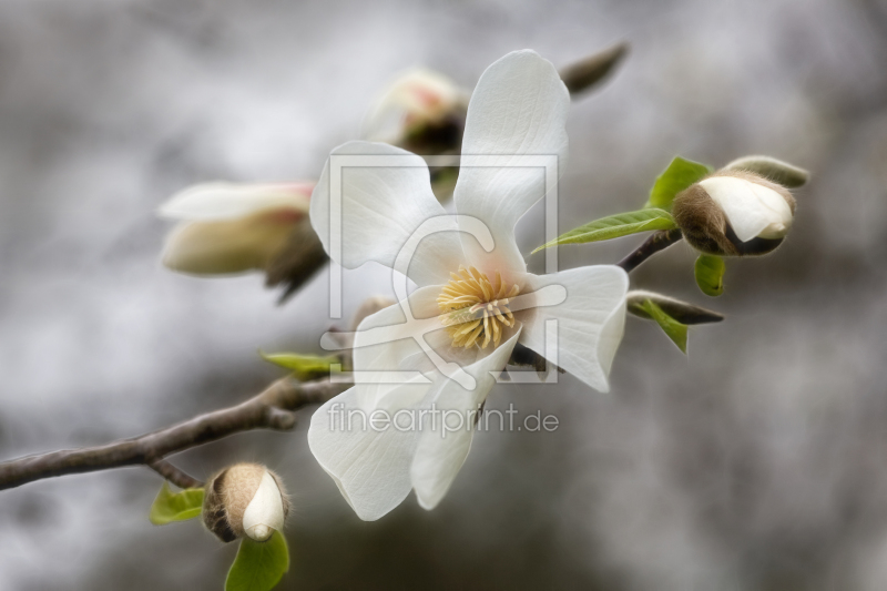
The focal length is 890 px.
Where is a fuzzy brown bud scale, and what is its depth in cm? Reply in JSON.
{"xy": [717, 221], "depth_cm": 15.9}
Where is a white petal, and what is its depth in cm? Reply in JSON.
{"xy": [509, 132], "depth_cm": 17.2}
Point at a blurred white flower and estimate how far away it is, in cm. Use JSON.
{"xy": [455, 291], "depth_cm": 18.0}
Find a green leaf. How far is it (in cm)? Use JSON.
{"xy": [615, 227], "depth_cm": 16.9}
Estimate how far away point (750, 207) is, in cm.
15.4
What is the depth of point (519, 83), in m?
0.170
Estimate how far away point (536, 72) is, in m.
0.168
